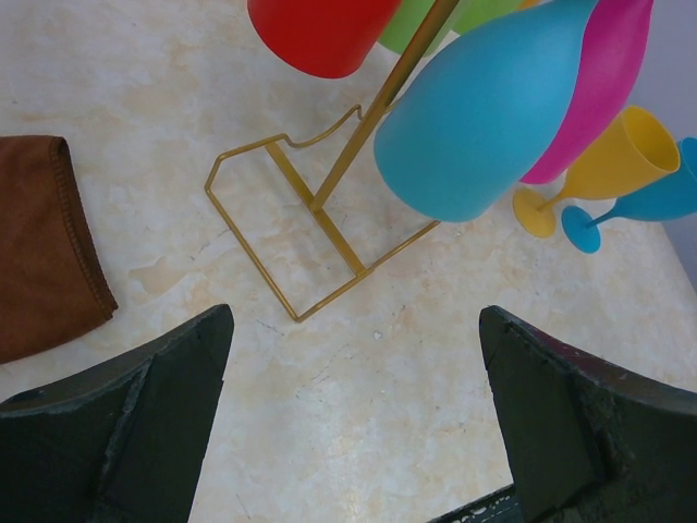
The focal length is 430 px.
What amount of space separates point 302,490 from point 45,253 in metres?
0.261

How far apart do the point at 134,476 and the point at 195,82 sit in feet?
1.401

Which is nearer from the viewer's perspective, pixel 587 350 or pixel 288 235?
pixel 288 235

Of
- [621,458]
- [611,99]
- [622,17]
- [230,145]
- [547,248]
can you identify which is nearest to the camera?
[621,458]

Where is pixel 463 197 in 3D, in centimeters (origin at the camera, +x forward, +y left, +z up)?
(22.8, -5.9, 3.5)

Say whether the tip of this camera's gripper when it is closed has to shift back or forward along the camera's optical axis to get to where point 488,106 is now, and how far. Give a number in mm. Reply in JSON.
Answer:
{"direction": "forward", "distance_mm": 39}

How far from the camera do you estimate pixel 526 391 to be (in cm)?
10.9

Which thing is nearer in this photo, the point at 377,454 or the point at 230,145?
the point at 377,454

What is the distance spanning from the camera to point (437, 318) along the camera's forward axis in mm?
443

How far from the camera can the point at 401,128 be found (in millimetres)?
224

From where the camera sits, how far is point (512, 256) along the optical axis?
0.525 metres

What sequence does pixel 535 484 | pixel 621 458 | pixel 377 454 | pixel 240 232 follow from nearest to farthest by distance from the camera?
pixel 621 458
pixel 535 484
pixel 377 454
pixel 240 232

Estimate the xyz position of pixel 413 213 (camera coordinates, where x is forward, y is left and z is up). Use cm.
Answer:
(48.4, -6.7, 5.6)

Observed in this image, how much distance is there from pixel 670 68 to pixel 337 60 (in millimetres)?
762

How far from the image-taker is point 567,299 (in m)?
0.539

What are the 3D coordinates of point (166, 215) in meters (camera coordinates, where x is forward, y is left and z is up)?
(0.365, 0.162, 0.041)

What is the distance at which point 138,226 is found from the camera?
353 millimetres

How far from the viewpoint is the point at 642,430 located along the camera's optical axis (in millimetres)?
65

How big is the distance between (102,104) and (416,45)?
30.3cm

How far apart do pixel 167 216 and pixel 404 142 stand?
0.237 meters

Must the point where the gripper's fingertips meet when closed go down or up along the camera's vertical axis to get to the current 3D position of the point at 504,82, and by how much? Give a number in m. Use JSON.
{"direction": "up", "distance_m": 0.097}

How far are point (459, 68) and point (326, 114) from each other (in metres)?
0.312

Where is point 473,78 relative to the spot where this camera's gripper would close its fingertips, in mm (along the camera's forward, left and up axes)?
(40, -52, 101)

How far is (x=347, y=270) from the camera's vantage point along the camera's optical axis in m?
0.420

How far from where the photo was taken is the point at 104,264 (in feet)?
1.085

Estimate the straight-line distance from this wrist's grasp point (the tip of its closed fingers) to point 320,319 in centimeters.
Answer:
24.4

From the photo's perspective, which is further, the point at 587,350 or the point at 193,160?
the point at 587,350
